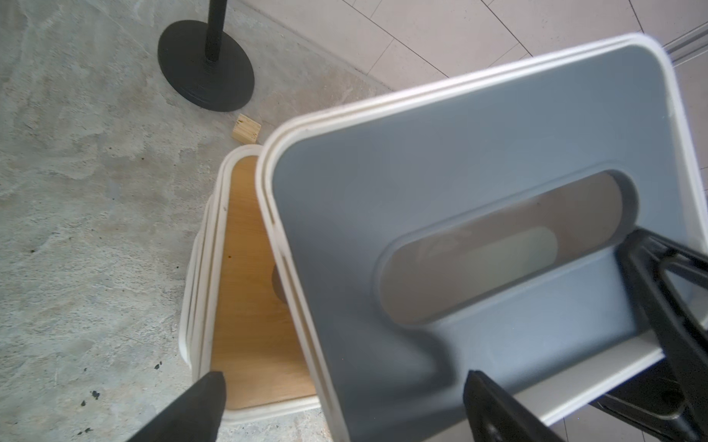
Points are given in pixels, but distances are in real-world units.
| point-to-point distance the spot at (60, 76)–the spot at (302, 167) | 0.346 m |
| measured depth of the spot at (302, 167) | 0.088 m |
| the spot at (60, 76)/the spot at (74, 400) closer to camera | the spot at (74, 400) |
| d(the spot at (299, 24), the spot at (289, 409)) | 0.533 m |
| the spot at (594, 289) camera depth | 0.118 m |
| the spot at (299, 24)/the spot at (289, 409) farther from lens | the spot at (299, 24) |
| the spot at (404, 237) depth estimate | 0.097 m |
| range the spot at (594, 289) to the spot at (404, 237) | 0.095 m |
